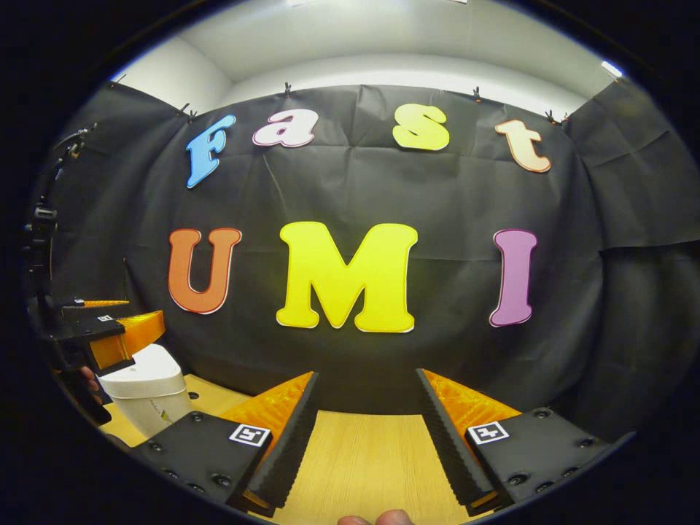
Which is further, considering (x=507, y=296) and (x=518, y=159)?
(x=518, y=159)

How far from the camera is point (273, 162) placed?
67.1cm

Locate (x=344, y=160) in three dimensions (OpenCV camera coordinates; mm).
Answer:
(-22, -355, 649)

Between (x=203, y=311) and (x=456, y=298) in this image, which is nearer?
(x=456, y=298)

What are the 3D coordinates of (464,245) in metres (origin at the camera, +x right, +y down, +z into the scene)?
(0.295, -0.052, 0.547)

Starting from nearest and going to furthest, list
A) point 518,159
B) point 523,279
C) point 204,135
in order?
point 523,279 < point 518,159 < point 204,135

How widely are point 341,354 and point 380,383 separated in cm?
15.1

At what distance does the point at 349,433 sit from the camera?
485 millimetres

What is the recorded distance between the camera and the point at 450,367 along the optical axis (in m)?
0.534

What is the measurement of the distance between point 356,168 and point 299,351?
60.9 centimetres

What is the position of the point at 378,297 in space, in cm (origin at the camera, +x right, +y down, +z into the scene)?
(6.8, 9.6, 56.1)

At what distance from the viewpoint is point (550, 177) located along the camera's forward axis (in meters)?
0.537

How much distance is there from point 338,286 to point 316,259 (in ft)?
0.322

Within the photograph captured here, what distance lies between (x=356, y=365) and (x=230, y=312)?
15.99 inches

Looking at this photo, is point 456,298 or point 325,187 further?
point 325,187

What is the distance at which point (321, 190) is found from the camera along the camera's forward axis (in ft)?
2.066

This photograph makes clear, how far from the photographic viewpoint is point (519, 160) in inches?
22.50

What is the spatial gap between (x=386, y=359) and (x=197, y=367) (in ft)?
2.151

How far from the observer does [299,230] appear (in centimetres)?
61.4

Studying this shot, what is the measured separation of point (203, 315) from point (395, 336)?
0.590 m

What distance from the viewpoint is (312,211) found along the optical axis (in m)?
0.622

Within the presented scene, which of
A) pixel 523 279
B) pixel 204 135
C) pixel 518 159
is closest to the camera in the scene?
pixel 523 279

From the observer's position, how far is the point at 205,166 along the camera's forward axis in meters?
0.699
